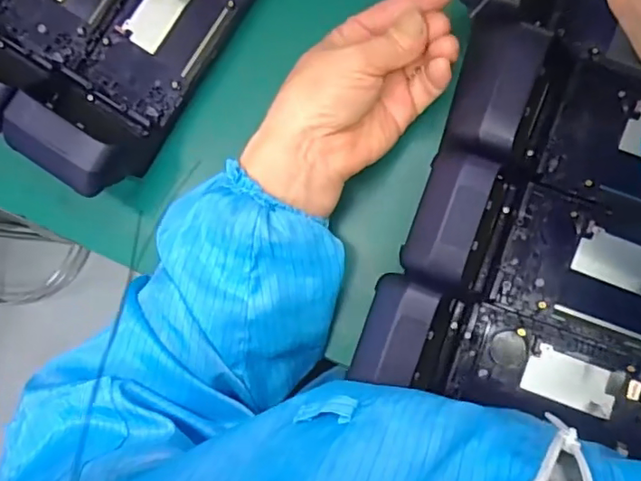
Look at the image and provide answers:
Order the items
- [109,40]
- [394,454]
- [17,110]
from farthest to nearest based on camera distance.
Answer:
[109,40], [17,110], [394,454]

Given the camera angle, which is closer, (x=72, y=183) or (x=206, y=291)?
(x=206, y=291)

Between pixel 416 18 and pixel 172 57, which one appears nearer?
pixel 416 18

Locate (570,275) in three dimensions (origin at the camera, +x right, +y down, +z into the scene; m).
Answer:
(0.161, 0.022, 0.362)

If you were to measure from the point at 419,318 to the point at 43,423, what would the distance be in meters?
0.23

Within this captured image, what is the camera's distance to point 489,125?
1.076ft

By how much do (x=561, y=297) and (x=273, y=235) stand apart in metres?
0.19

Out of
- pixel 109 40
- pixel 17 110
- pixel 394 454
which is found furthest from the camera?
pixel 109 40

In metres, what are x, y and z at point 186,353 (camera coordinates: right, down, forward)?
(-0.079, 0.067, 0.340)

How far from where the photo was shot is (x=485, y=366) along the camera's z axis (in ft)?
1.18

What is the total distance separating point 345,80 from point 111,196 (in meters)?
0.20

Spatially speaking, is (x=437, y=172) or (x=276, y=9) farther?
(x=276, y=9)

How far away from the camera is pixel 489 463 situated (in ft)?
0.77

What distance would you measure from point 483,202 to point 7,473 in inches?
12.60

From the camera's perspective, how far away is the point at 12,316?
127.9 cm

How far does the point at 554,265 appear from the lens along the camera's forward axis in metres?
0.36

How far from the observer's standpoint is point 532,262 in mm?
363

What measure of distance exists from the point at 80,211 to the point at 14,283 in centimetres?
96.6

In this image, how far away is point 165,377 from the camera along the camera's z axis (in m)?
0.34

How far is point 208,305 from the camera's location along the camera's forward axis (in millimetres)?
333

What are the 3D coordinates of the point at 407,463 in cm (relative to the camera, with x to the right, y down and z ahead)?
(3.8, 9.8, 25.3)

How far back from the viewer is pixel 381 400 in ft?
0.96

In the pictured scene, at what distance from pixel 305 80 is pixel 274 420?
0.19 meters
